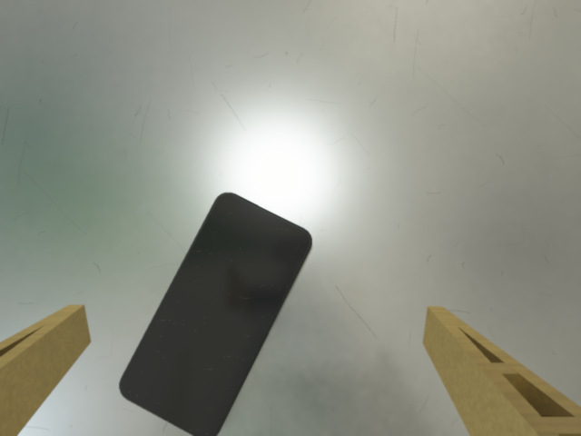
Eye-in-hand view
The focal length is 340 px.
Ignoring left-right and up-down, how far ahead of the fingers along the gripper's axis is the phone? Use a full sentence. Measured along the approach axis, the fingertips are short of the phone by 10.6 cm.
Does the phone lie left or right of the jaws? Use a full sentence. The phone lies to the gripper's left.
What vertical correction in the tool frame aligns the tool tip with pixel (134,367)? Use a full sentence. The up/down move of the end effector in its own frame that lines it up with pixel (134,367) is 9.5 cm down.
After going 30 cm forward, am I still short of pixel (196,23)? No
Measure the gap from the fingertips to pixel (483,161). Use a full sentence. Pixel (483,161) sits 21.1 cm from the gripper's fingertips.
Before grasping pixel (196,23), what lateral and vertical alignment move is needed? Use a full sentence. Before approaching pixel (196,23), the arm must first move 5.9 cm left and 12.5 cm up.
